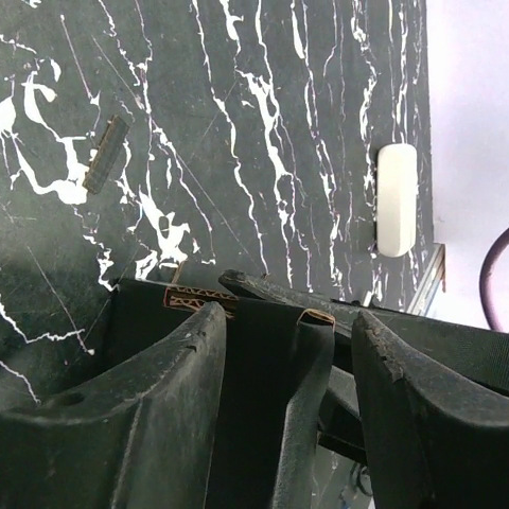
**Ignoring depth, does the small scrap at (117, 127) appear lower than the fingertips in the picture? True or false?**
false

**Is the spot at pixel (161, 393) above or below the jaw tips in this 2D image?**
below

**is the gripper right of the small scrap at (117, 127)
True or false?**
true

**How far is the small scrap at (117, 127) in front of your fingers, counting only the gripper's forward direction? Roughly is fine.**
about 0.06 m

